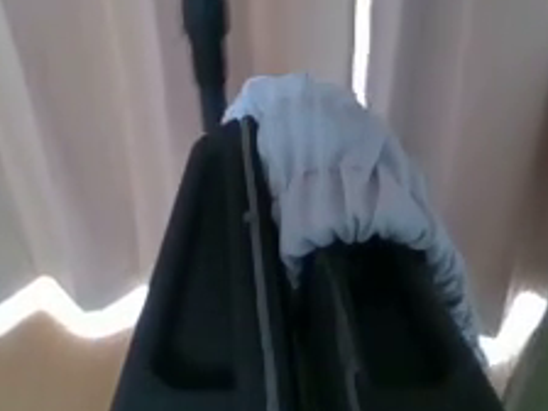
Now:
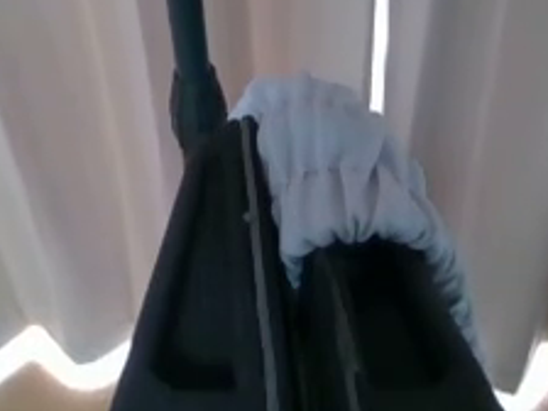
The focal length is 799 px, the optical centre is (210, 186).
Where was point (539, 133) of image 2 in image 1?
[513, 71]
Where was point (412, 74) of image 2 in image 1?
[395, 12]
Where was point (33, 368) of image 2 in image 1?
[42, 316]
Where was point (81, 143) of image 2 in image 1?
[94, 84]
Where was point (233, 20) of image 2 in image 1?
out of view
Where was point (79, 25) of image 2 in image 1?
out of view
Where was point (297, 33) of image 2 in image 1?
out of view
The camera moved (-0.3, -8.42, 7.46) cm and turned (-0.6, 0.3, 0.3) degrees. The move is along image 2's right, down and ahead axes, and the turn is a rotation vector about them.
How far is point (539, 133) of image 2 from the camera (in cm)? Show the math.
Same point in image 1: (513, 71)
Lens distortion: small
Without the rotation = (513, 71) rotated by (0.6, -0.3, -0.3) degrees = (508, 61)
Shift in y = 61 - 133 = -72 px
Pixels from centre = 61 - 186 = -125 px
Depth = (focal length · move down - pixels from centre · move ahead) / shift = (799 · (-8.42) - (-125) · 7.46) / (-72) = (-6727.58 - (-932.5)) / (-72) = -5795.08 / (-72) = 80.5 cm
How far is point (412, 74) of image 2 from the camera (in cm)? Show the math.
Same point in image 1: (395, 12)
Lens distortion: small
Without the rotation = (395, 12) rotated by (0.6, -0.3, -0.3) degrees = (390, 2)
Shift in y = 2 - 74 = -72 px
Pixels from centre = 2 - 186 = -184 px
Depth = (focal length · move down - pixels from centre · move ahead) / shift = (799 · (-8.42) - (-184) · 7.46) / (-72) = (-6727.58 - (-1372.64)) / (-72) = -5354.94 / (-72) = 74.4 cm
